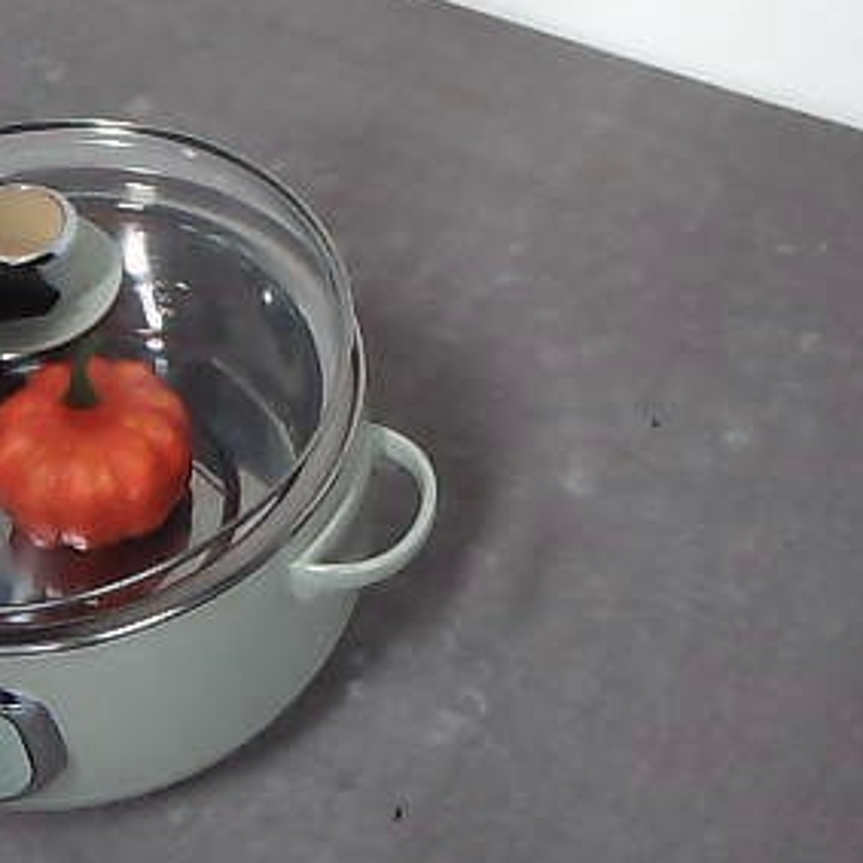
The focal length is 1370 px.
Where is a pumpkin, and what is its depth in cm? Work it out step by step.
Location: (89, 449)
Edge pixels: (91, 355), (91, 550)
Size in pixels = 550 - 355 = 195 px
Physical size ≈ 7.8 cm
Distance = focal length × physical size / size in pixels = 1370 × 7.8 / 195 = 54.8 cm
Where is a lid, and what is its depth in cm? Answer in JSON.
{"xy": [221, 285], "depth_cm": 59.4}
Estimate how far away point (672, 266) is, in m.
0.775
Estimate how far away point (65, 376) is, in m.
0.549
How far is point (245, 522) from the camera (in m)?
0.485
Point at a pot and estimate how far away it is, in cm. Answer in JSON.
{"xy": [175, 693], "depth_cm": 48.1}
